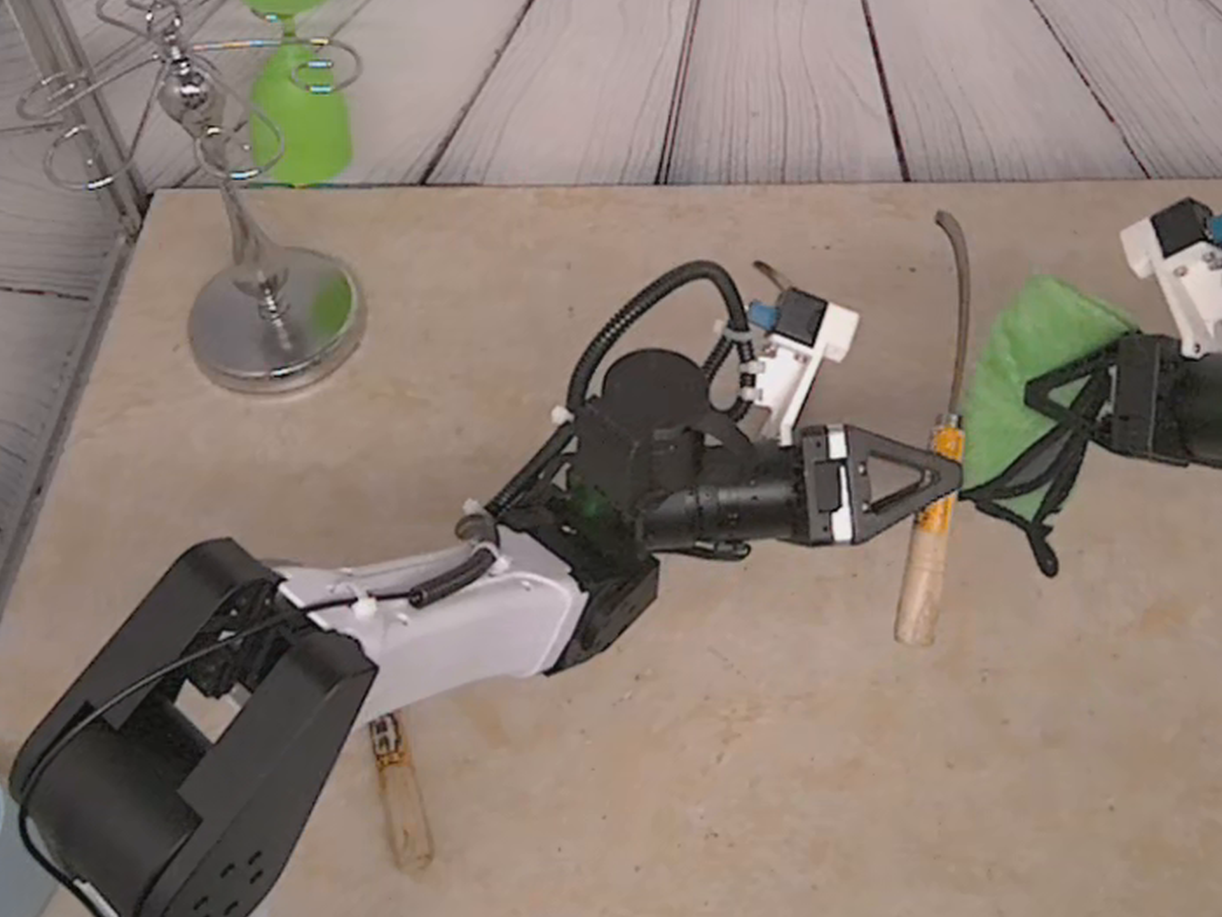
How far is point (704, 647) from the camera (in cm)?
94.7
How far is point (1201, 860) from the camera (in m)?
0.85
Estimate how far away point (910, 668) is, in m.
0.93
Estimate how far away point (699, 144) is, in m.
1.23
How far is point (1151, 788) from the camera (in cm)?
87.8
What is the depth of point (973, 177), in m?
1.27
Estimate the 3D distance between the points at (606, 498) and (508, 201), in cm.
60.5
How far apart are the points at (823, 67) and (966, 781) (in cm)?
60.5
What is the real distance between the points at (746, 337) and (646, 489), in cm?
11.9
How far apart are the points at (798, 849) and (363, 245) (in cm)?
64.9
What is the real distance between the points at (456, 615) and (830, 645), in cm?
44.6
